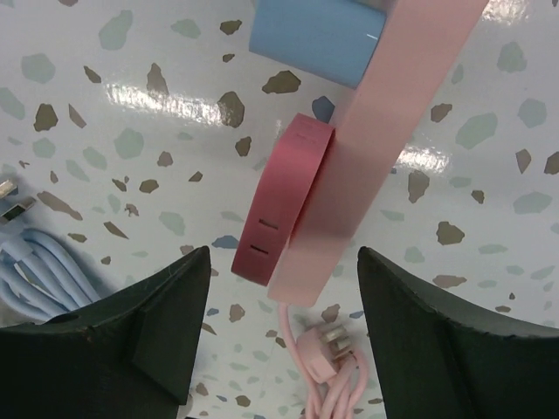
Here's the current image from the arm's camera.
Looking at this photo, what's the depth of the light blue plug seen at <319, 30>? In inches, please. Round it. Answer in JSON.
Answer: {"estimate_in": 5}
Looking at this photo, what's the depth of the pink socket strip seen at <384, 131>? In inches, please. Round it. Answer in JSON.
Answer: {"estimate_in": 5}
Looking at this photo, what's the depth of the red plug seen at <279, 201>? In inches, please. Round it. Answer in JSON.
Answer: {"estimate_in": 5}
